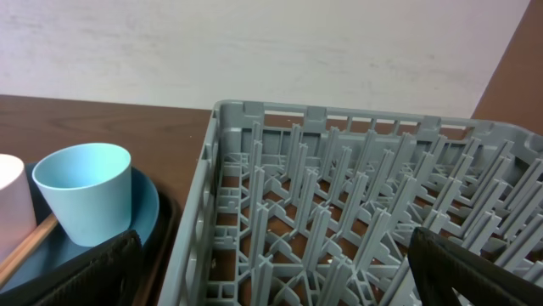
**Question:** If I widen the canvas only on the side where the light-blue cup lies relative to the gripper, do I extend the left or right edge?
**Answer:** left

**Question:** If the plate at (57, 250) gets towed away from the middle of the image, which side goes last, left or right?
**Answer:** right

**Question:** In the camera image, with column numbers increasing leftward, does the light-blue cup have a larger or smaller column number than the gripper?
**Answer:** larger

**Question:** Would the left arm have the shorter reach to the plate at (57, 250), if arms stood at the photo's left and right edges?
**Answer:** yes

